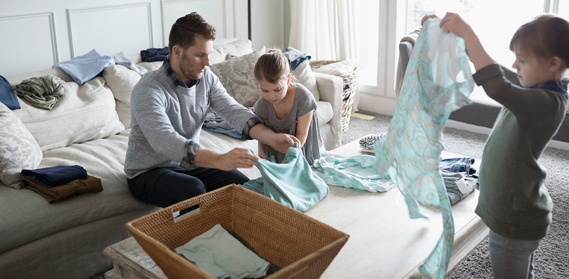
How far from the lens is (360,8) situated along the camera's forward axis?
4.36 meters

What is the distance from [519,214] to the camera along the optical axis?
54.2 inches

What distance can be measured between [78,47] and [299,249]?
2.47 meters

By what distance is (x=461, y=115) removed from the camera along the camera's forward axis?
10.6 feet

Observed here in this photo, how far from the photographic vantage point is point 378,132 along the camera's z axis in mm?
3891

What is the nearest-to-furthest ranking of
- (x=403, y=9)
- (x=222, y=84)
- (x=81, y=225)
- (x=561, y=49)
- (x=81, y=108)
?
1. (x=561, y=49)
2. (x=81, y=225)
3. (x=81, y=108)
4. (x=222, y=84)
5. (x=403, y=9)

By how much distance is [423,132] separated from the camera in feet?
4.91

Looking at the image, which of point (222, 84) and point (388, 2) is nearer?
point (222, 84)

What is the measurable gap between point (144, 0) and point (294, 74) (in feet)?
4.06

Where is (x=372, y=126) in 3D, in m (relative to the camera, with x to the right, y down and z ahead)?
(0.69, -0.10, 4.05)

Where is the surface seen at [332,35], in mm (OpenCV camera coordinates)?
(406, -883, 4391)

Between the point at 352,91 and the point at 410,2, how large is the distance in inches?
39.7

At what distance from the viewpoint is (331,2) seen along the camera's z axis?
434cm

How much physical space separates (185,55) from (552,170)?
2.37 m

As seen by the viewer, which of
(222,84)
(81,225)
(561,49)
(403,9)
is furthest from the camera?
(403,9)

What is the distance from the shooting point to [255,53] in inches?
126

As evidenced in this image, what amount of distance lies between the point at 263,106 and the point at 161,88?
1.46 feet

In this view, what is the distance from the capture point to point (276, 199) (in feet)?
5.93

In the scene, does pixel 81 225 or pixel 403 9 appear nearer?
pixel 81 225

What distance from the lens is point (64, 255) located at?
79.5 inches

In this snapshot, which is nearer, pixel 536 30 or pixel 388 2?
pixel 536 30

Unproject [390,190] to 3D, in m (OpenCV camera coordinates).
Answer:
(0.41, 0.20, 2.02)

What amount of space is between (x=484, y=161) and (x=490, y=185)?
73mm
